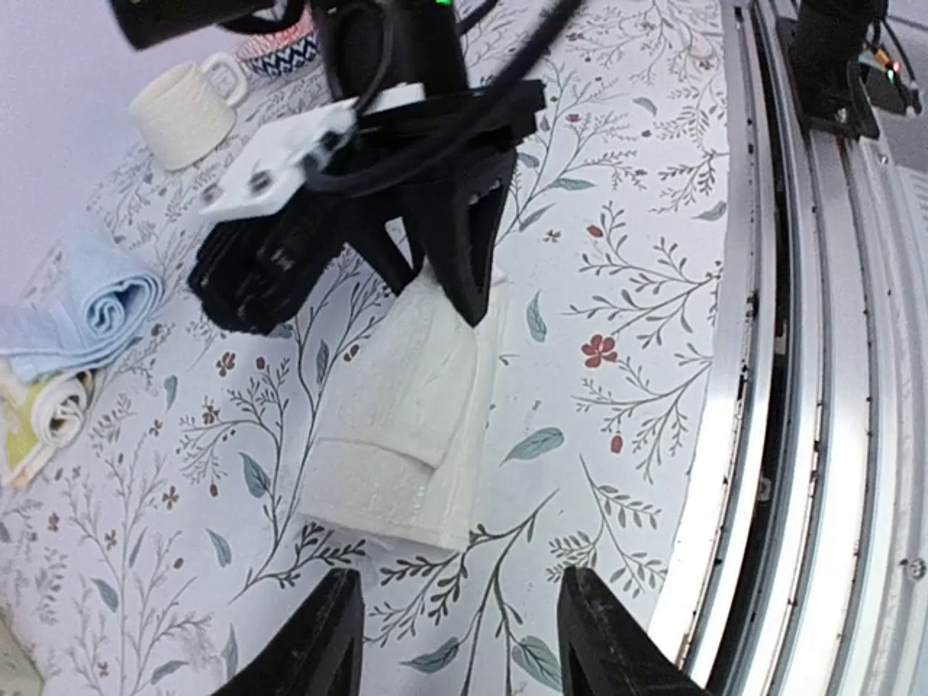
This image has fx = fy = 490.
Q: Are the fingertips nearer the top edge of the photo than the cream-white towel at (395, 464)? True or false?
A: False.
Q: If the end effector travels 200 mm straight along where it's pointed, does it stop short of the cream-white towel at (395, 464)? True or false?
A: False
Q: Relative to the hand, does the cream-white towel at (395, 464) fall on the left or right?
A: Hmm, left.
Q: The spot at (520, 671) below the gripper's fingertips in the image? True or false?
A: True.
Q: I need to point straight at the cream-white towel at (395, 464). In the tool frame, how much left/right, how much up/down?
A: It's 24 mm to the left and 28 mm down.
